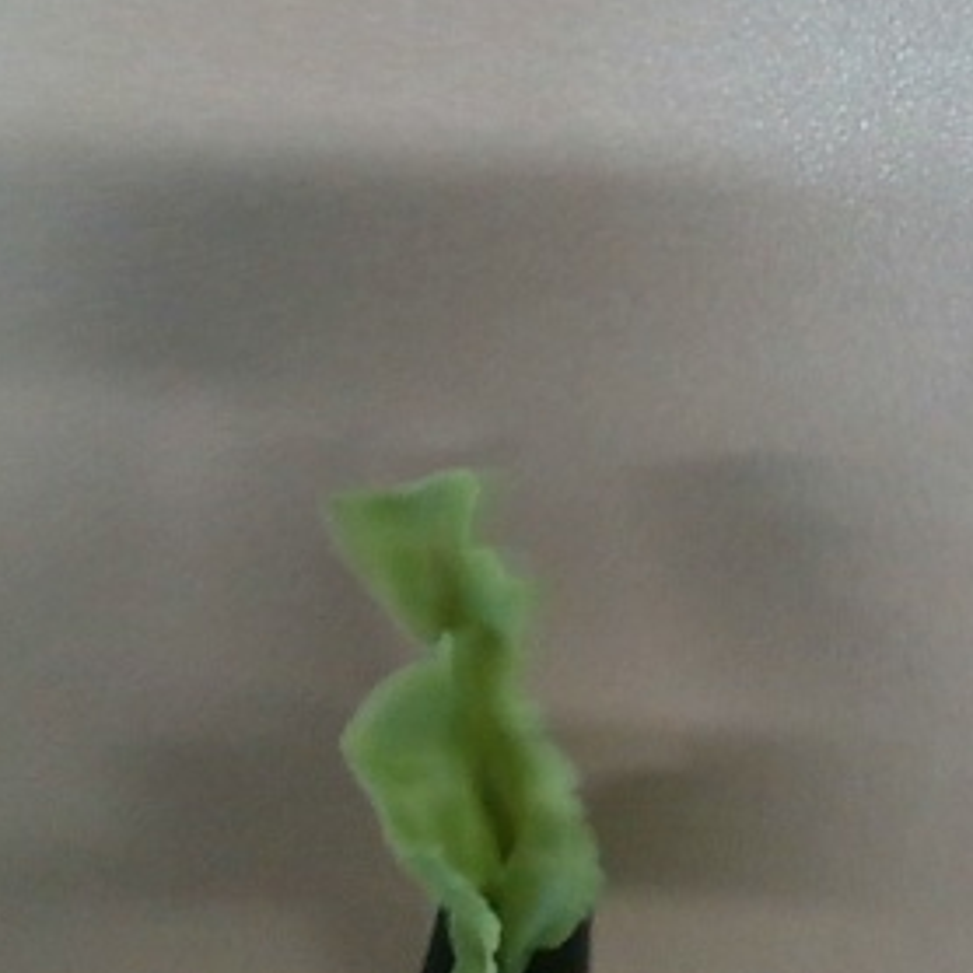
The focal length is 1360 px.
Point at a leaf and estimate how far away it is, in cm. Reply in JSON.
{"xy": [470, 743], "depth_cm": 14.5}
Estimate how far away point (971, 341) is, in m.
0.17
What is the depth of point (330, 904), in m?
0.20
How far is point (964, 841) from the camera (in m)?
0.19
